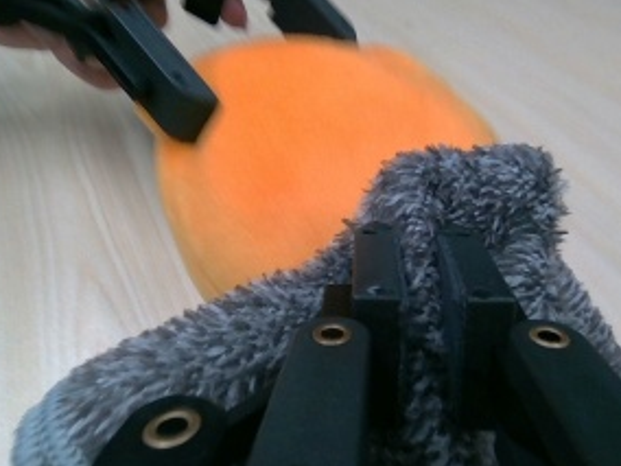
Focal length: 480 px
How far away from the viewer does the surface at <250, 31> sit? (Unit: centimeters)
38.1 cm from the camera.
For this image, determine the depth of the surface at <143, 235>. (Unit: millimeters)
Depth: 240 mm.
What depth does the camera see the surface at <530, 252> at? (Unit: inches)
The surface at <530, 252> sits about 3.9 in away.
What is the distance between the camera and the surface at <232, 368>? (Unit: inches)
Close to 3.4 in.
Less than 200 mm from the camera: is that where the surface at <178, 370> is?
yes
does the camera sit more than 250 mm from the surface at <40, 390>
no
